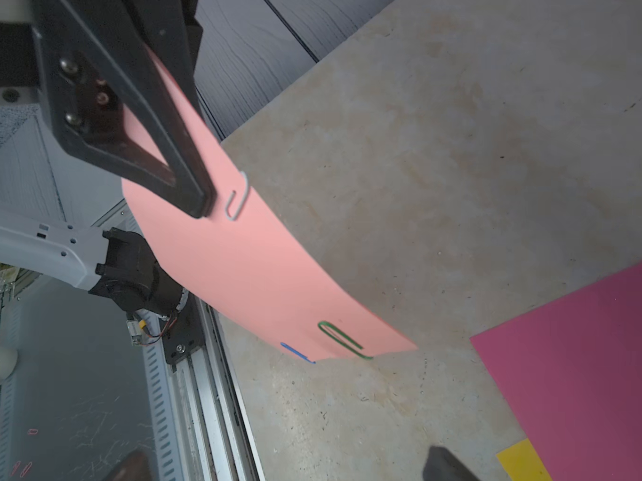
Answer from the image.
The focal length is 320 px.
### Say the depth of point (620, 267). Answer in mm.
Approx. 325 mm.

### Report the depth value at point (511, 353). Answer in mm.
Approx. 320 mm.

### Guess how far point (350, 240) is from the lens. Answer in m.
Approx. 0.43 m.

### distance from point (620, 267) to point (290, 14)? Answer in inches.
Approx. 22 in.

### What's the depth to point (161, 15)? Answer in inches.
Approx. 4 in.

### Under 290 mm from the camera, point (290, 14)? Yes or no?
No.

